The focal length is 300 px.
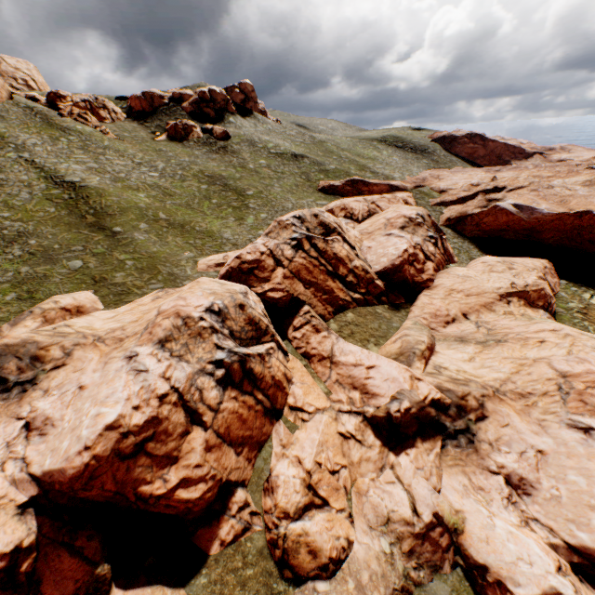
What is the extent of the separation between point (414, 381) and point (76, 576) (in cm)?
2068

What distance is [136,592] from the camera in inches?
513

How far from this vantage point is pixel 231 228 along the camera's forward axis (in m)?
39.0

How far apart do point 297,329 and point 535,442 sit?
17908mm

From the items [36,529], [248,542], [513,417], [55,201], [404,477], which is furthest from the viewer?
[55,201]

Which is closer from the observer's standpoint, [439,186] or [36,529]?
[36,529]

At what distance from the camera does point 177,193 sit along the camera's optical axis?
43.3m

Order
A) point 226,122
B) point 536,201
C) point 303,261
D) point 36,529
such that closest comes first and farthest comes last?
point 36,529 < point 303,261 < point 536,201 < point 226,122

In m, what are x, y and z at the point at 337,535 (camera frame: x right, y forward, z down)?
(2.11, 15.52, 12.44)

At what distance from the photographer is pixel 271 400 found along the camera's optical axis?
20062 millimetres

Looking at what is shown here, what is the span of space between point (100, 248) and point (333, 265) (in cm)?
2388

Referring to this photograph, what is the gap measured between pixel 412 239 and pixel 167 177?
125 ft

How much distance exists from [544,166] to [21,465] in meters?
91.5

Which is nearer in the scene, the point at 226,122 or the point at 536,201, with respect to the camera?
the point at 536,201

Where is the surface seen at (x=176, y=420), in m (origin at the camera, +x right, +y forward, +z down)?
(-6.28, 15.39, 6.37)

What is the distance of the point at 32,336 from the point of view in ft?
64.2

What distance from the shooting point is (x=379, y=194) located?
54594mm

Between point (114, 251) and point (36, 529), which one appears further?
point (114, 251)

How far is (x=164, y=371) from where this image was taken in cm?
1619

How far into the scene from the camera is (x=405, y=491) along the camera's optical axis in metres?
17.1

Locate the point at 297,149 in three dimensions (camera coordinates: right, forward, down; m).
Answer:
(-0.10, 66.25, -33.02)

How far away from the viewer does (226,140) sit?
198 feet

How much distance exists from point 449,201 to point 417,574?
177 feet
